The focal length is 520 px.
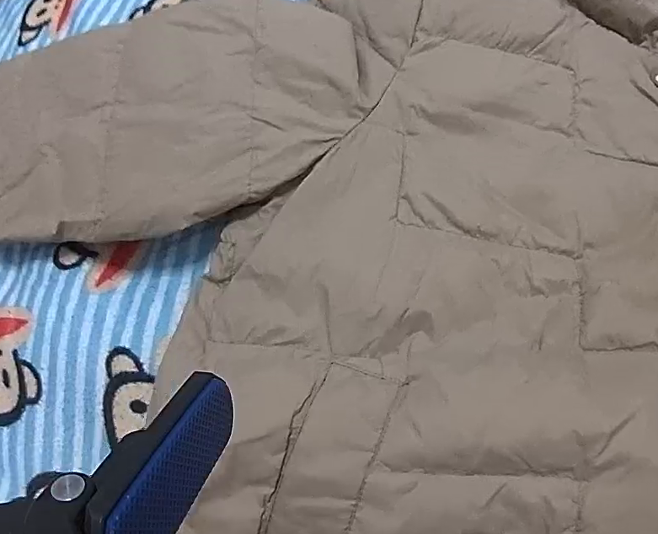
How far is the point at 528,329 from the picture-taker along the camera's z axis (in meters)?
0.239

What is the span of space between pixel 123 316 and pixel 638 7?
1.262ft

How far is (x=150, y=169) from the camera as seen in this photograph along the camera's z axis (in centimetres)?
28.6

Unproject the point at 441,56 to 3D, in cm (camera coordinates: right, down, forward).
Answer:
(6.5, -12.7, 29.1)

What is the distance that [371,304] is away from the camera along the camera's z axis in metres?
0.253

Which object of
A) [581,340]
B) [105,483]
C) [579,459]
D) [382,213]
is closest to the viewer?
[105,483]

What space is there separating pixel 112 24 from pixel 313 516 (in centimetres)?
34.4

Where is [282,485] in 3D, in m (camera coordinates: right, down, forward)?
(-0.025, 0.100, 0.226)

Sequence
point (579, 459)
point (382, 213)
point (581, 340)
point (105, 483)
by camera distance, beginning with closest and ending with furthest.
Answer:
point (105, 483) → point (579, 459) → point (581, 340) → point (382, 213)

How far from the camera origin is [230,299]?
270 mm

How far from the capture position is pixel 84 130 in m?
0.305

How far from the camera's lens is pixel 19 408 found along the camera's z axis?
0.287m

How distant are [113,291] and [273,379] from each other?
4.91 inches

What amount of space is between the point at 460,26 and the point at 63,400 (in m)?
0.337

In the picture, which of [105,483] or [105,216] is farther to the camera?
[105,216]

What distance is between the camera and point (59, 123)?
0.313 metres

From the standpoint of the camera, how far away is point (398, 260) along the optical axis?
0.849 feet

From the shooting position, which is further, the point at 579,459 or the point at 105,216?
the point at 105,216

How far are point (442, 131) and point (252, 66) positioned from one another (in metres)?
0.121

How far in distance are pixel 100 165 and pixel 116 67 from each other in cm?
7.4

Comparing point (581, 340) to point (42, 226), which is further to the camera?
point (42, 226)

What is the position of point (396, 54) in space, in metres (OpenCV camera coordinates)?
(0.037, -0.128, 0.295)

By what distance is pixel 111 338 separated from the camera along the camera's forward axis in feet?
0.955
